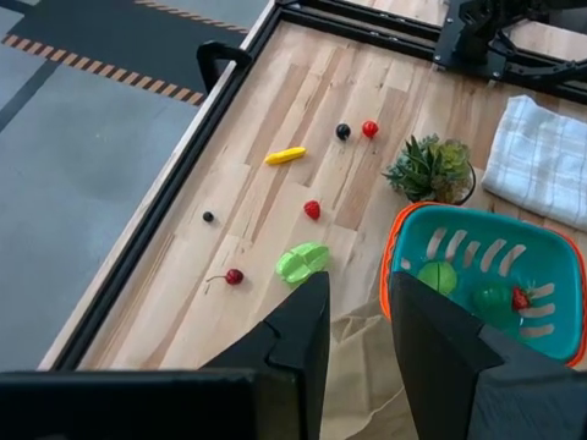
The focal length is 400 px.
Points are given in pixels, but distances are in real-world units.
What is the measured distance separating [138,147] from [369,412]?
1.596 meters

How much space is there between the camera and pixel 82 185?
5.523ft

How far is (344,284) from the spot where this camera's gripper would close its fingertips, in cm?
45.0

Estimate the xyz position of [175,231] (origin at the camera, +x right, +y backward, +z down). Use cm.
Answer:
(-17.0, -59.4, 1.7)

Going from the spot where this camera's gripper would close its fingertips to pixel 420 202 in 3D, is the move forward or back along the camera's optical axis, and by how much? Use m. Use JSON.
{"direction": "forward", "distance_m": 0.385}

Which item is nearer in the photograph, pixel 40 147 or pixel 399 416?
pixel 399 416

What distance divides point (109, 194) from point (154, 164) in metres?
0.213

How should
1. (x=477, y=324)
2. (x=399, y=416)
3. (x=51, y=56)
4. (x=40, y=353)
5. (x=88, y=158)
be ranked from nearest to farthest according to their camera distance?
(x=477, y=324), (x=399, y=416), (x=40, y=353), (x=88, y=158), (x=51, y=56)

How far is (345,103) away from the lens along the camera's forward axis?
688mm

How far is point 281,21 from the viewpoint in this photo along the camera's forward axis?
78.0cm

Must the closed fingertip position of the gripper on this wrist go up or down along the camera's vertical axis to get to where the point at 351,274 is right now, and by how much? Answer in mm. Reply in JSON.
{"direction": "down", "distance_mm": 57}

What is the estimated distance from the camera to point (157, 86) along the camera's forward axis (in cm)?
189.8

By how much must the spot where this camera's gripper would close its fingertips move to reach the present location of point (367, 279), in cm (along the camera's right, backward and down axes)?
(8.5, -44.3, 6.4)

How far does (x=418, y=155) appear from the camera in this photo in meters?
0.514

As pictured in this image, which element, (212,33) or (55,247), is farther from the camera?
(212,33)

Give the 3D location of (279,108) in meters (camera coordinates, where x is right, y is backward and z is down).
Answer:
(-0.022, -0.688, -0.192)

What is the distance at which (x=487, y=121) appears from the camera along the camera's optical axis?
659 mm

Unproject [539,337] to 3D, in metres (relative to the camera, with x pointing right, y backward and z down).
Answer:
(0.316, -0.476, 0.152)

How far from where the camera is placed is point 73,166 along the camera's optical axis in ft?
5.654

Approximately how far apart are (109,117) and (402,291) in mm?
1980

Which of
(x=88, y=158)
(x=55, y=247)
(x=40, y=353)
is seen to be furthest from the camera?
(x=88, y=158)

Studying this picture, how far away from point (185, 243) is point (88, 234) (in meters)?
1.182

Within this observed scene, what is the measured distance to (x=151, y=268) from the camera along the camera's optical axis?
57.1 cm

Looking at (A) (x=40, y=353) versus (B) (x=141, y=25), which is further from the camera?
(B) (x=141, y=25)

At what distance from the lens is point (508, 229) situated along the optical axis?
475 mm

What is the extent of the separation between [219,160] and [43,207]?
132.3 cm

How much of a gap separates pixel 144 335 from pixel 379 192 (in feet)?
1.273
